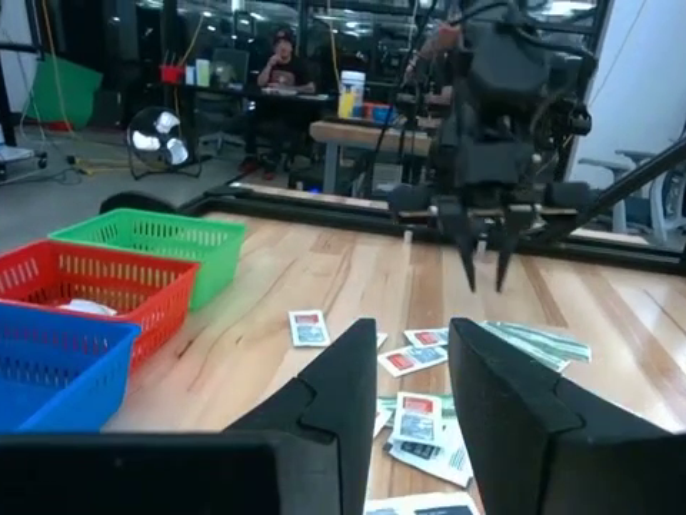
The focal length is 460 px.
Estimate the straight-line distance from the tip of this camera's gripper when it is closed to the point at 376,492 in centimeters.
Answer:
19.4

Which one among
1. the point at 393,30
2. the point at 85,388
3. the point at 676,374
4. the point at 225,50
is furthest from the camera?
the point at 225,50

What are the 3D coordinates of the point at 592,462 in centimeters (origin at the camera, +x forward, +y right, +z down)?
(4.8, 2.7, 2.2)

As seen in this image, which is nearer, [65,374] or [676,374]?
[65,374]

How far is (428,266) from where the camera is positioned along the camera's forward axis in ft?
1.946

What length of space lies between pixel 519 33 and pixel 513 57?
2.3cm

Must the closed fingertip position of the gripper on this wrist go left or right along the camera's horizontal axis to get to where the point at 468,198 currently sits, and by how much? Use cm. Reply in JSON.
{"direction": "right", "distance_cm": 10.3}

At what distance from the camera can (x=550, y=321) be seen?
474 millimetres

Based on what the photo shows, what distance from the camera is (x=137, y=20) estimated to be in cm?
425.7

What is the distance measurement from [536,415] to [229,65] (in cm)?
420.7

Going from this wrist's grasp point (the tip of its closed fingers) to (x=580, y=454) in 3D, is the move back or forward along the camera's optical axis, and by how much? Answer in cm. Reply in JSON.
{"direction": "back", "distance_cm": 5.8}

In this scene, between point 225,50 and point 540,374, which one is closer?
point 540,374

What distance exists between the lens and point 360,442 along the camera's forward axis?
7.5cm

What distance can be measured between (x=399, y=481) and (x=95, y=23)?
16.878 feet

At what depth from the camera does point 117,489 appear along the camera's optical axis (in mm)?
37

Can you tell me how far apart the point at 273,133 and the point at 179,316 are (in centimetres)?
345.0

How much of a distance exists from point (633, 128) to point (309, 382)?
421.0 centimetres

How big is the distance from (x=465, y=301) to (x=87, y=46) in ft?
16.395

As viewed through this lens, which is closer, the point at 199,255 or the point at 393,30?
the point at 199,255

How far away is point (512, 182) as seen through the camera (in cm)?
41.5

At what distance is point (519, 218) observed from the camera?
43.4 centimetres

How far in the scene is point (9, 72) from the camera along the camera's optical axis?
13.224 feet

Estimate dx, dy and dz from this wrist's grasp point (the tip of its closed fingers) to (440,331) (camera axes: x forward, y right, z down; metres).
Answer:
(0.330, 0.077, 0.050)

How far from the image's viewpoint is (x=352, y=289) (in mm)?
513

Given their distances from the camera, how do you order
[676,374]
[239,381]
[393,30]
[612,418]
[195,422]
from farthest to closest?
[393,30], [676,374], [239,381], [195,422], [612,418]

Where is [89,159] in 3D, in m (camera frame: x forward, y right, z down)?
(4.255, -2.249, -0.871)

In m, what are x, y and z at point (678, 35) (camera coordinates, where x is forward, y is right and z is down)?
(3.261, 2.489, -1.653)
